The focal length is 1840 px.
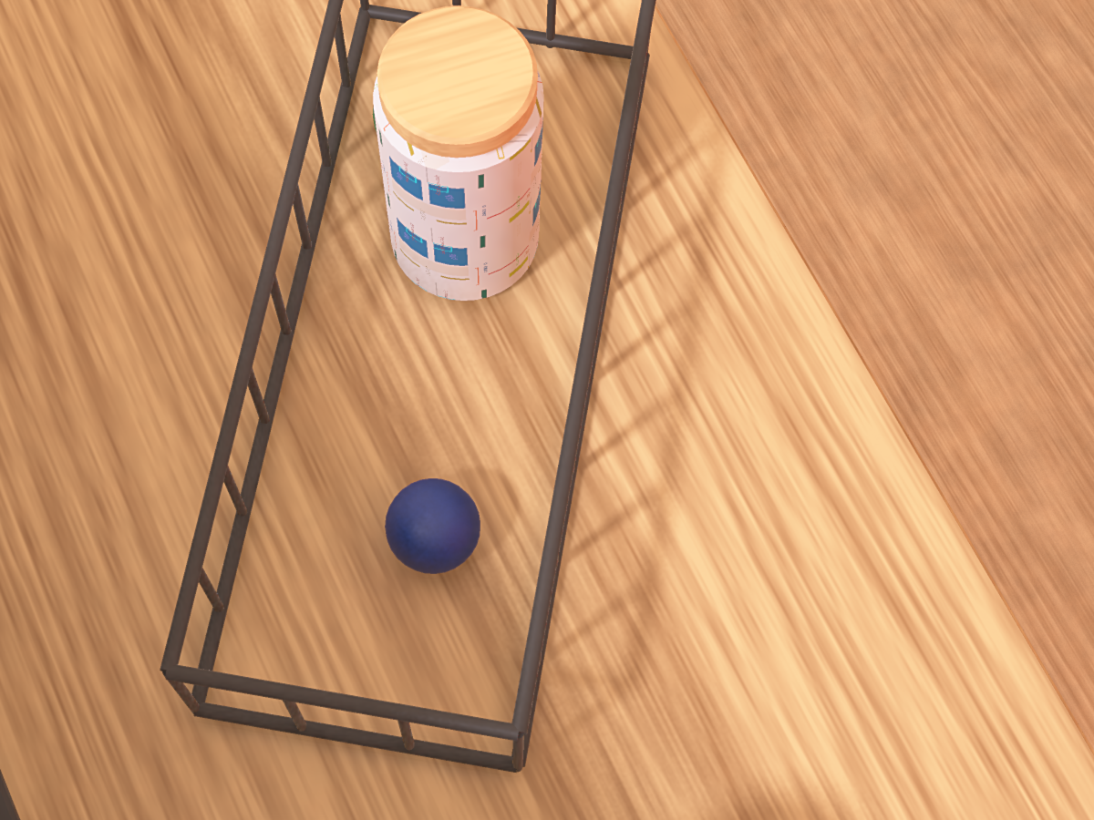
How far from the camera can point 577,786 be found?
0.804 metres

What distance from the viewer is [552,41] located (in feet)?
3.061

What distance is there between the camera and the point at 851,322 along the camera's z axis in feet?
5.938

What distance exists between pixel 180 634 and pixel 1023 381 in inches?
47.95

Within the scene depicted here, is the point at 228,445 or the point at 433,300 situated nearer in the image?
the point at 228,445

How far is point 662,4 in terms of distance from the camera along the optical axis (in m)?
1.938

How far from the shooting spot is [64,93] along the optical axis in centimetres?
92.4

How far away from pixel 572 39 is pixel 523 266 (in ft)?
0.437

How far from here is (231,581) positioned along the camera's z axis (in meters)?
0.828

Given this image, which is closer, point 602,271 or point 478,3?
point 602,271

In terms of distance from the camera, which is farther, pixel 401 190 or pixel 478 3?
pixel 478 3

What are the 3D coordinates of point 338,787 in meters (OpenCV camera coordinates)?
(-0.091, 0.165, 0.802)

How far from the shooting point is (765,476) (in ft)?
2.815

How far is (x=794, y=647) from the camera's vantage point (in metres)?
0.829

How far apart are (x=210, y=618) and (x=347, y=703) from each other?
0.375 ft

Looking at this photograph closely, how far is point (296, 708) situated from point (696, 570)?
0.639 ft

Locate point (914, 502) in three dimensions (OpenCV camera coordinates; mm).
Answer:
(171, 43, 855)
